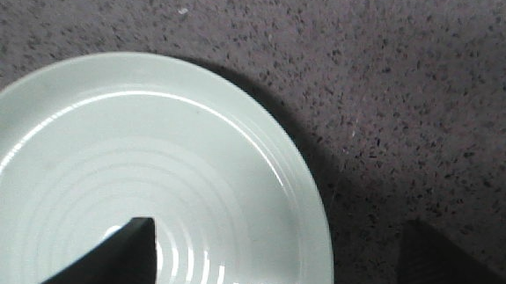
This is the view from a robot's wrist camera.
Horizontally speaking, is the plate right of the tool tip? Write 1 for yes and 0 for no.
0

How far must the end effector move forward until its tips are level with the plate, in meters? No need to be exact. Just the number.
0.10

